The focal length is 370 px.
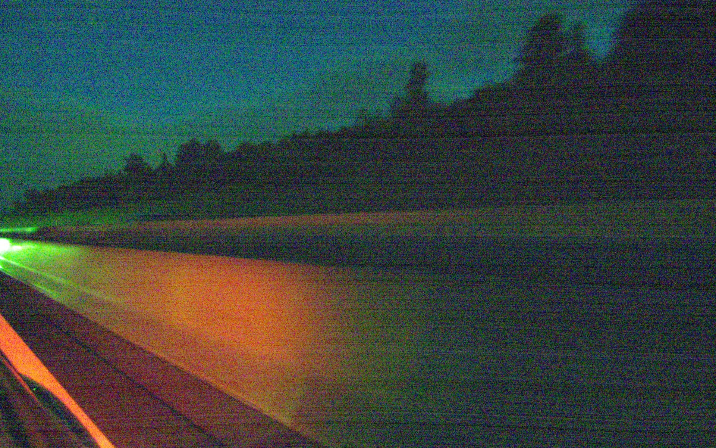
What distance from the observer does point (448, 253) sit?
4.01 m

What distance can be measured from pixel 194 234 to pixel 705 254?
7.77m

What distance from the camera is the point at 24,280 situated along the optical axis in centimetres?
1039

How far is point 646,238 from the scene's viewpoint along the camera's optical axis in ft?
9.57

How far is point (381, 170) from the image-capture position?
4012cm

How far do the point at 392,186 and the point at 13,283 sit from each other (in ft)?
92.6

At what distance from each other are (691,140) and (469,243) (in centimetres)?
2734

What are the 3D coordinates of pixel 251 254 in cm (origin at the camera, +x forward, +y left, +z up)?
(577, 157, -47)

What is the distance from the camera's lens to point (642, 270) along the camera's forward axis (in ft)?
9.03

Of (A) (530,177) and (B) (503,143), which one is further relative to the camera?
(B) (503,143)

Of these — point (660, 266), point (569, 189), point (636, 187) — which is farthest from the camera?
point (569, 189)

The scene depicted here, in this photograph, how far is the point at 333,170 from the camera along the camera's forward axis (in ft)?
142

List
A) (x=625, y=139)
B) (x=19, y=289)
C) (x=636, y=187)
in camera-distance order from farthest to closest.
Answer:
1. (x=625, y=139)
2. (x=636, y=187)
3. (x=19, y=289)

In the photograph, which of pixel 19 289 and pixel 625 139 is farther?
pixel 625 139

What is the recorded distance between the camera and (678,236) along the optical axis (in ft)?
9.22

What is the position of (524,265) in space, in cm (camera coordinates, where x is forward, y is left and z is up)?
(268, -124, -30)

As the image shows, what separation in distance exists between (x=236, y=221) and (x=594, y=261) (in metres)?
5.56

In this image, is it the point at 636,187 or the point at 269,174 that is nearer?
the point at 636,187

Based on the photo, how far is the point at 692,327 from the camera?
4.91 feet

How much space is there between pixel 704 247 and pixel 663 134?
1124 inches

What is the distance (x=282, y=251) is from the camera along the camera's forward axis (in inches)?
217

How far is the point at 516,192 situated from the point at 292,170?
3025 cm

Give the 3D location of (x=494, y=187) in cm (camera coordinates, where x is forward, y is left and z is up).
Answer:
(2748, -1050, 256)
